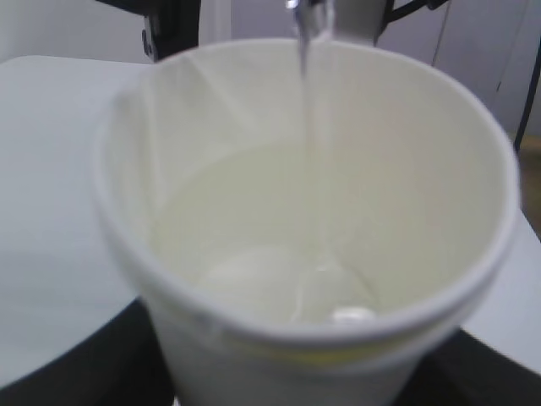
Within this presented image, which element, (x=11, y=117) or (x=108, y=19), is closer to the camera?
(x=11, y=117)

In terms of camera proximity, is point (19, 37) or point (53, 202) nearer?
point (53, 202)

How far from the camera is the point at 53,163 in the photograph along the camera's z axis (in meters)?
0.33

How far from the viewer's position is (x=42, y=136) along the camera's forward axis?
1.191 feet

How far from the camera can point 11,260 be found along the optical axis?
0.790 feet

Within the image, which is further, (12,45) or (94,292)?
(12,45)

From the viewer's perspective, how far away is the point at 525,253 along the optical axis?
0.877ft

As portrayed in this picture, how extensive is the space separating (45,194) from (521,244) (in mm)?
324

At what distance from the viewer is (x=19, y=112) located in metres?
0.40

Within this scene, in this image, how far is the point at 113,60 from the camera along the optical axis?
54.6cm

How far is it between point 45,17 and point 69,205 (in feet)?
1.15

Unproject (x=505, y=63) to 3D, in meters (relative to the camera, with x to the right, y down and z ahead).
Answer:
(0.519, -0.277, 0.927)

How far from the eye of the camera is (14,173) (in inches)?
12.34

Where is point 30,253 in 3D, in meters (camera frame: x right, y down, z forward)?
(-0.141, 0.038, 0.246)

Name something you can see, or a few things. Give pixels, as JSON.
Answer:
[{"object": "water", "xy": [309, 118]}]

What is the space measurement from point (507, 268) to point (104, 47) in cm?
51.0

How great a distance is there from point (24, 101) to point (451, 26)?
80.9cm

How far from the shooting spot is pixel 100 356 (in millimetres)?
63
